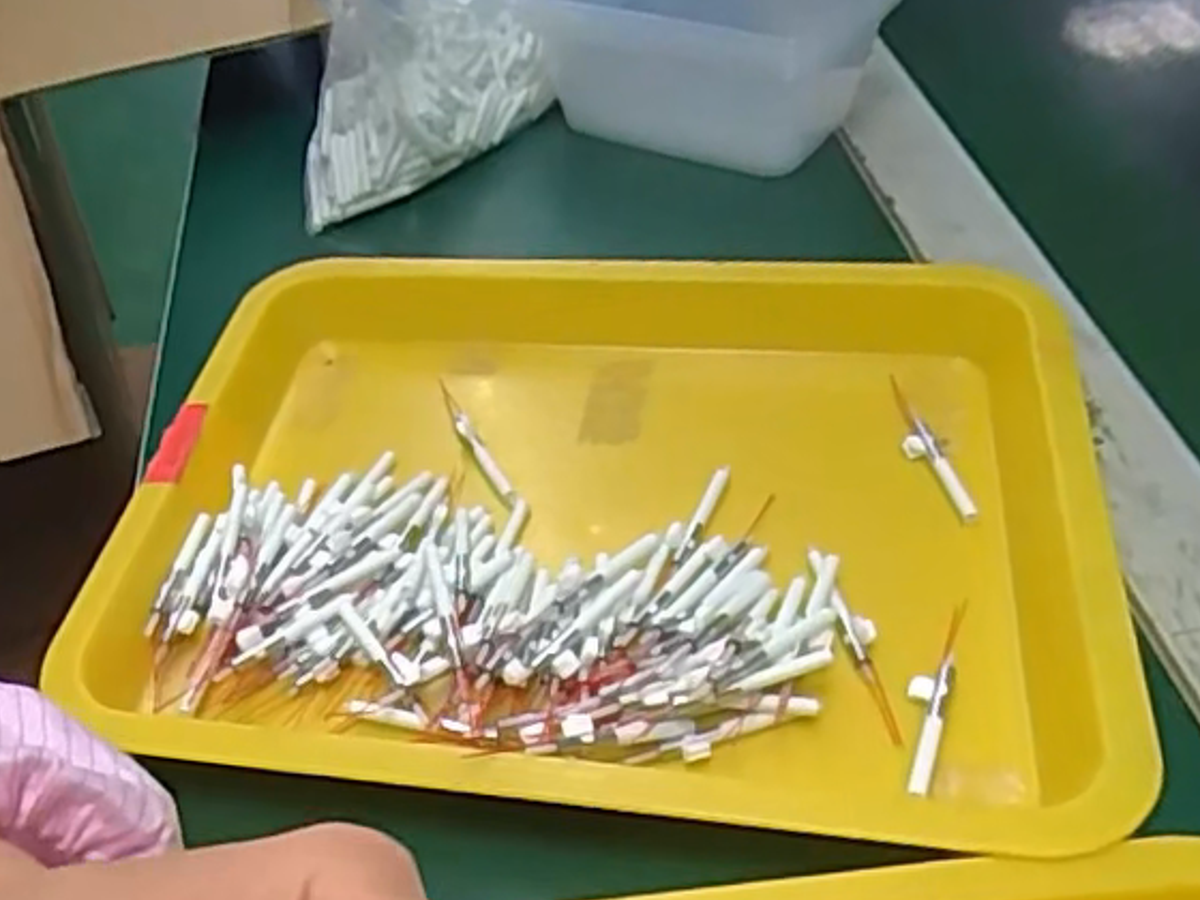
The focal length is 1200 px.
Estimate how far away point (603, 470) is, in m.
0.411
